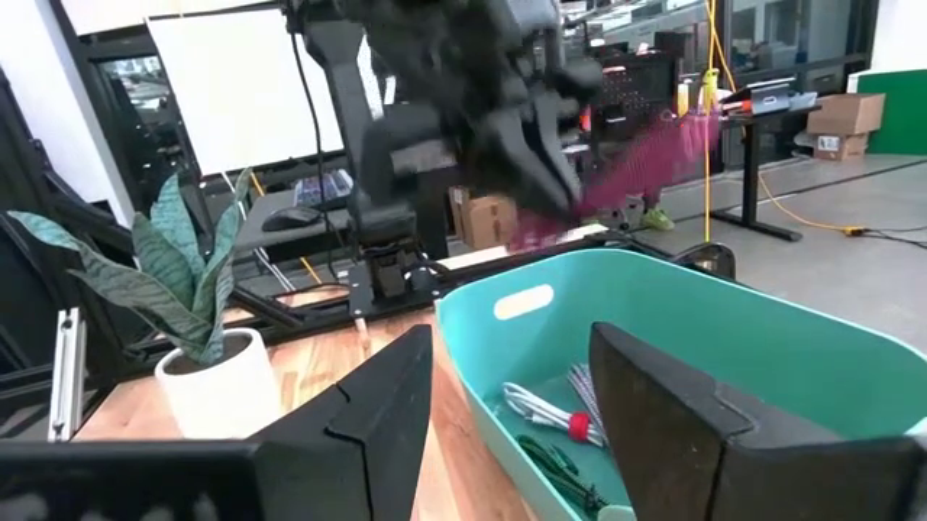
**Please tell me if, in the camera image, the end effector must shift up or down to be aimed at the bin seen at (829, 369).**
down

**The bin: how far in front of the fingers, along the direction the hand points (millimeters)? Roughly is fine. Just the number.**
133

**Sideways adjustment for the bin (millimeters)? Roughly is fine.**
193 to the right

